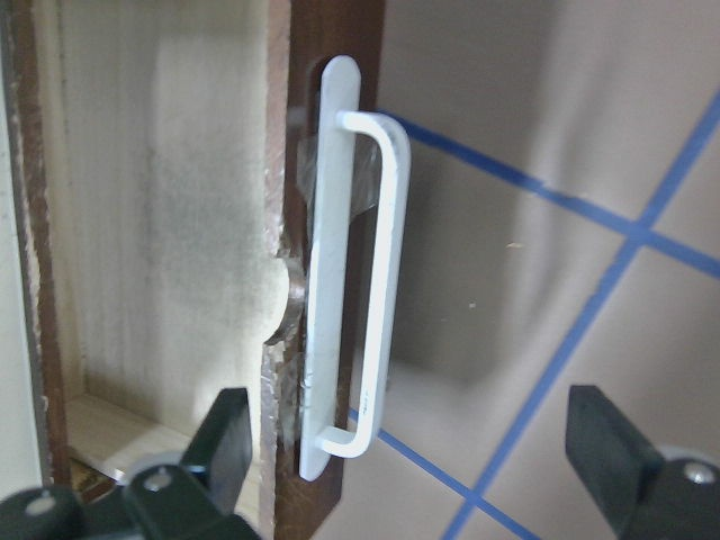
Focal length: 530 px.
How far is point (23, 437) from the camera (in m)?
0.290
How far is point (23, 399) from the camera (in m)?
0.284
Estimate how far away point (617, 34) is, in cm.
29.4
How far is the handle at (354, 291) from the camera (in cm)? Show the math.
Real span ~ 16.4 cm
Opposite edges: (343, 457), (366, 112)
Span in pixels = sqrt((366 - 343)**2 + (457 - 112)**2) = 346 px
Depth = focal length * real span / span in pixels = 530 * 16.4 / 346 = 25.1 cm
